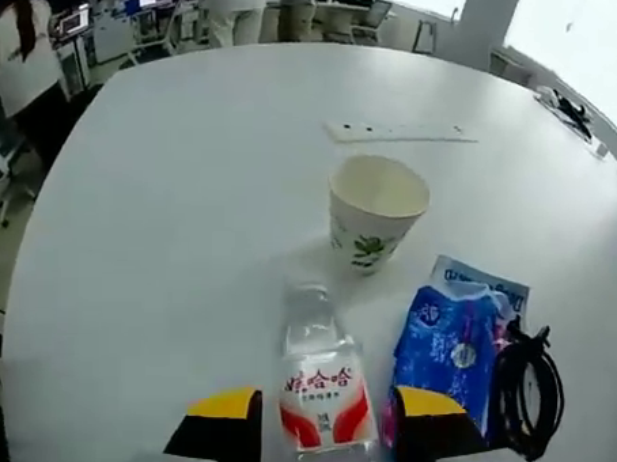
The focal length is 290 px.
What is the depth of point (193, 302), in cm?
20.8
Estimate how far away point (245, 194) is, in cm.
27.7
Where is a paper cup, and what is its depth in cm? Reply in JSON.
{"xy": [379, 196], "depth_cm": 20.5}
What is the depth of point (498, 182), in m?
0.368
